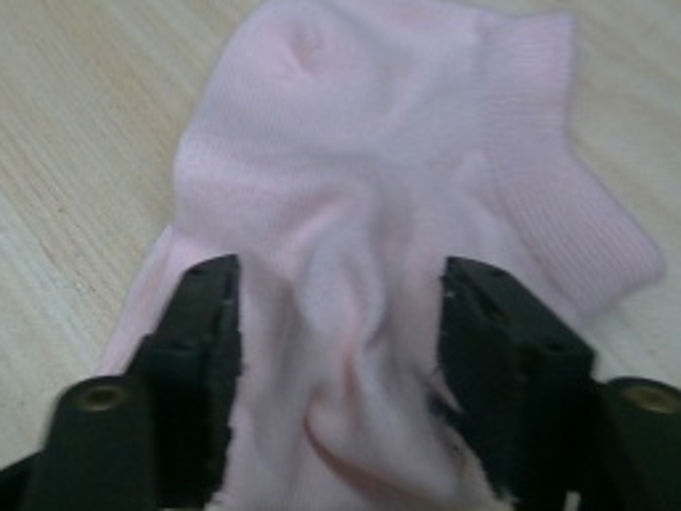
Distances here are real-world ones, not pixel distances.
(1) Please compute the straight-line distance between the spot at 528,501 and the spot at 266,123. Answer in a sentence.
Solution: A straight line from the spot at 528,501 to the spot at 266,123 would be 3.0 in long.
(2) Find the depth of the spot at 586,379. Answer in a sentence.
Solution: Measured from the camera, the spot at 586,379 is 2.8 in away.
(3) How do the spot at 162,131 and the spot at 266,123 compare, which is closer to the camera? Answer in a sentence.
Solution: In the comparison between the spot at 162,131 and the spot at 266,123, the closer to the camera is the spot at 266,123.
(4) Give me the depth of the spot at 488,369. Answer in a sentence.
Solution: From the viewpoint of this photo, the spot at 488,369 is 3.1 in away.
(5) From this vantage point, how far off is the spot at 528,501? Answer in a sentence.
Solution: In camera coordinates, the spot at 528,501 has a depth of 2.9 in.
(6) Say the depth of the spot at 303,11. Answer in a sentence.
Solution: The photo places the spot at 303,11 at a depth of 5.1 in.
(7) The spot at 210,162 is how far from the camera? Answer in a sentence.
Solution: The range from the camera to the spot at 210,162 is 4.0 in.
